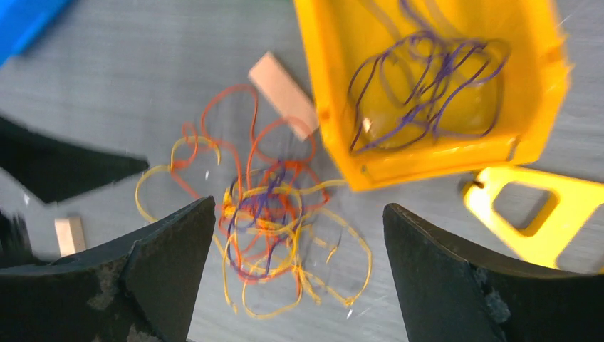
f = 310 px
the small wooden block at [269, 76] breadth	26 mm.
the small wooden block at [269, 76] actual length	75 mm.
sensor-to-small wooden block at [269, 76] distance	256 mm.
